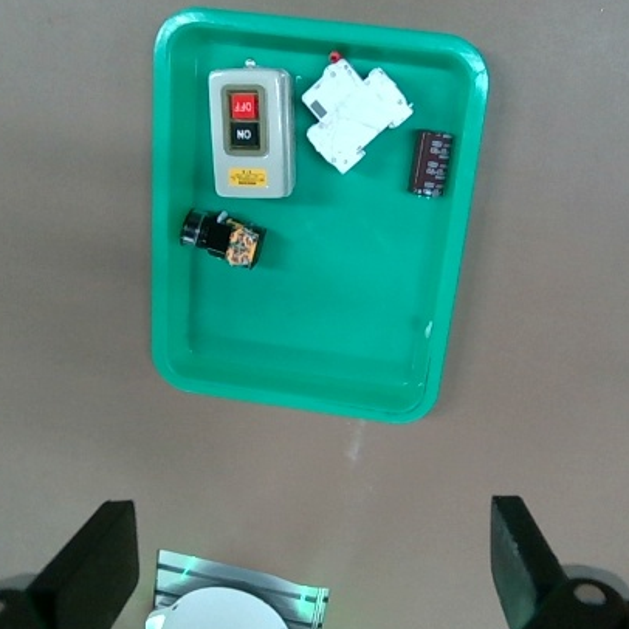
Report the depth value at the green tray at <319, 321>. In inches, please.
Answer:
21.9 in
